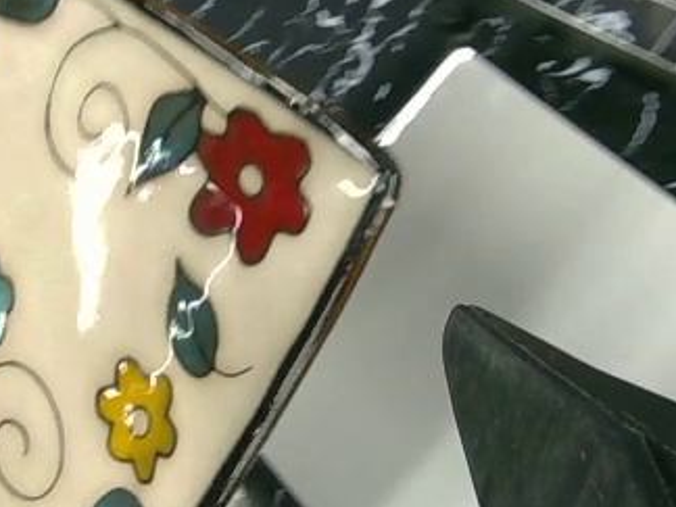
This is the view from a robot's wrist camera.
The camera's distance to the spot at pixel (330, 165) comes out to 19.5 cm.
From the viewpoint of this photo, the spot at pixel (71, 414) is 24.4 cm away.
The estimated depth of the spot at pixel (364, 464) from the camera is 37.0 cm.
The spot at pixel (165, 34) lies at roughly 21.7 cm from the camera.
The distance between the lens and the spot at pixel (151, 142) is 22.1 cm.
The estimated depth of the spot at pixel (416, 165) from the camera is 40.5 cm.
